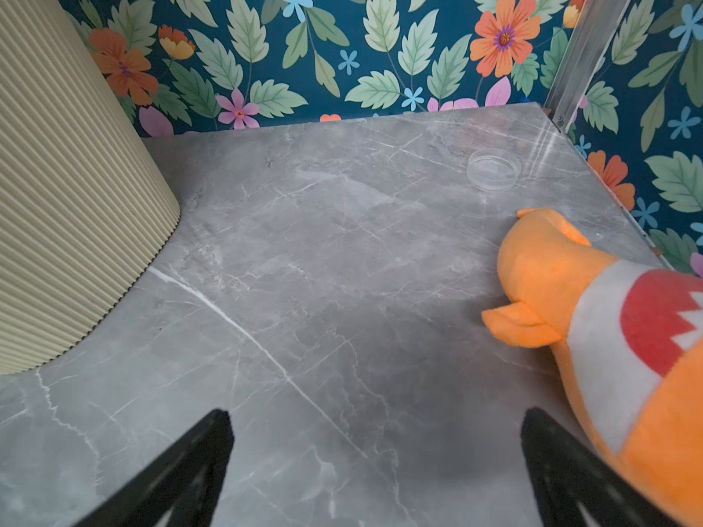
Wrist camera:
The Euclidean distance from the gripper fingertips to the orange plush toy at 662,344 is 13.6 centimeters.
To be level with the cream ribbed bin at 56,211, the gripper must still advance 12.6 centimeters.
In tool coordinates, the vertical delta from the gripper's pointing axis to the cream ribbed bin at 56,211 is 2.5 centimeters up.
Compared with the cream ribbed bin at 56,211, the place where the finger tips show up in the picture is lower.
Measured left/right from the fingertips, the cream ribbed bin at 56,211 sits 21.2 centimeters left.
